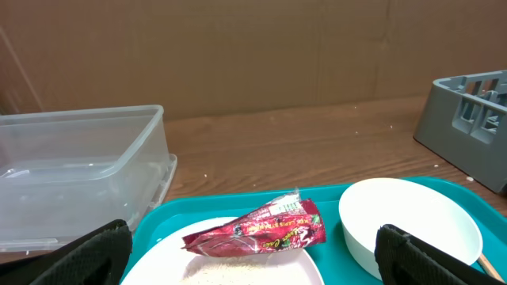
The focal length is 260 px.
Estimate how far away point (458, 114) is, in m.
0.375
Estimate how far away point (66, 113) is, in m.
0.415
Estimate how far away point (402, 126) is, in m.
0.504
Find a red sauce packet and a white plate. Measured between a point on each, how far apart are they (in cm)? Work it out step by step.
Red sauce packet: pixel (282, 226), depth ≈ 24.9 cm
White plate: pixel (159, 268), depth ≈ 26.1 cm
Offset across the image ≈ 13.3 cm
Depth offset = 26.1 - 24.9 = 1.2 cm
Distance = sqrt(offset across the image^2 + depth offset^2) = sqrt(13.3^2 + 1.2^2) = 13.4 cm
